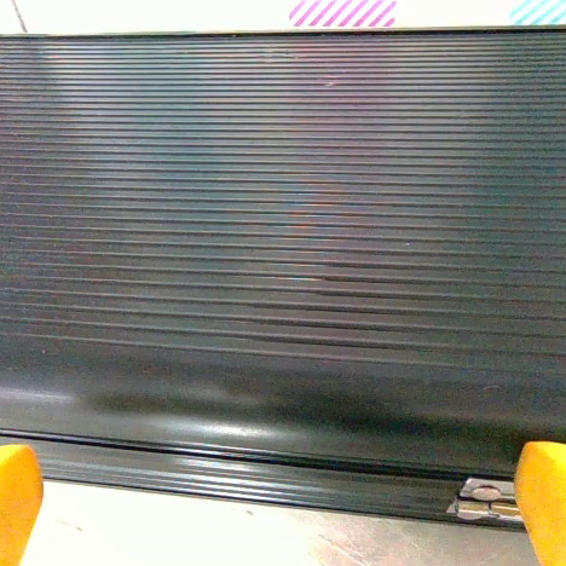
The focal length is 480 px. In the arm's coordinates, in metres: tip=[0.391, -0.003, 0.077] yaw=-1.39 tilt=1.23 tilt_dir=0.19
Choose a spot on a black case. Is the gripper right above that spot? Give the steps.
Black case: pixel (321, 271)
Spot straight below the gripper: (282, 558)
Gap right in the image ≈ 0.012 m
Gap up in the image ≈ 0.048 m
Image right, in the arm's axes = (cos(yaw), sin(yaw)) = (cos(-1.39), sin(-1.39)) = (0.180, -0.984)
Image up, in the arm's axes = (-sin(yaw), cos(yaw)) = (0.984, 0.180)
Move = gap right × image right + gap up × image up = 0.012 × (0.180, -0.984) + 0.048 × (0.984, 0.180) = (0.049, -0.003) m
New position = tip + move = (0.391, -0.003) + (0.049, -0.003) = (0.440, -0.006) m
Length of the move = √(0.049² + (-0.003)²) = 0.049 m
Lined up (within 0.02 m)? 0.049 ≥ 0.02, so no
